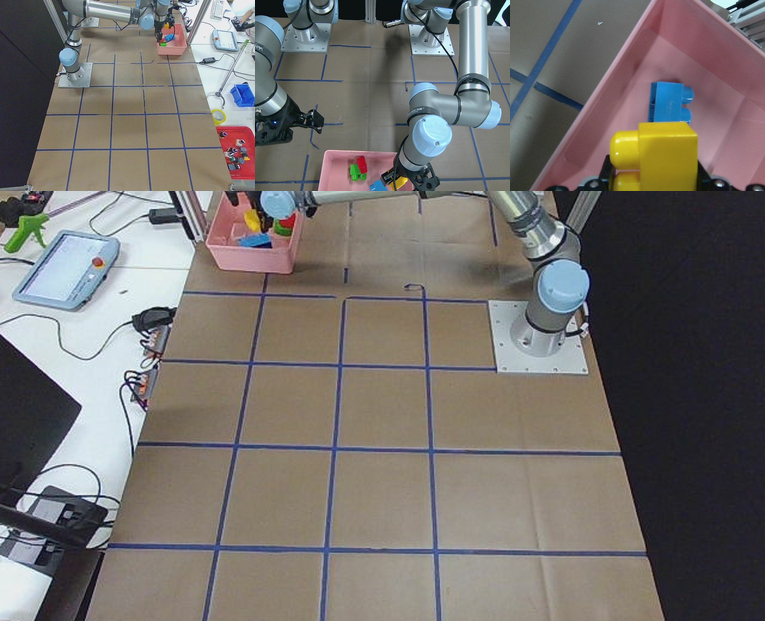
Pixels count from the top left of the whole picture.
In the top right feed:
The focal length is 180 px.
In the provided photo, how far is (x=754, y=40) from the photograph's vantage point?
11.08 inches

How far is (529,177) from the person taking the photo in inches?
9.91

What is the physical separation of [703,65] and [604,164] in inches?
8.66

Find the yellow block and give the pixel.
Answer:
[663,157]

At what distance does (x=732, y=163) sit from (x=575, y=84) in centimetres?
28.5

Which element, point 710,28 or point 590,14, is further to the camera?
point 590,14

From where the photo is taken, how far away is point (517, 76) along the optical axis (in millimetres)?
242

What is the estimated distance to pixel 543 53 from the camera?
0.25 metres

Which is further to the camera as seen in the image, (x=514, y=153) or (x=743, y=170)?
(x=743, y=170)

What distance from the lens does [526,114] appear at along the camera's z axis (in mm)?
247

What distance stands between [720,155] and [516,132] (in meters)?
0.31

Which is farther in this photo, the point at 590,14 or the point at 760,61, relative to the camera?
the point at 590,14

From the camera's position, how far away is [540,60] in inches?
9.69

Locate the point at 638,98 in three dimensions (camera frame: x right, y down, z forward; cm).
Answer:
(0.0, 0.3, 27.4)

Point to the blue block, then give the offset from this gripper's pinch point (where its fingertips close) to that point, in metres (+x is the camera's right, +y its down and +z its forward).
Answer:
[669,101], offset (0.029, -0.051, 0.088)

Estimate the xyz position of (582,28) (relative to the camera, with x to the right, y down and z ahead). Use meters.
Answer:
(-0.077, -0.094, 0.255)

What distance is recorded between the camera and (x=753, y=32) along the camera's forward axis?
0.27 metres

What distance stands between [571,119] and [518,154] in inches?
3.24

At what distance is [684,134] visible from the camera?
0.12 metres
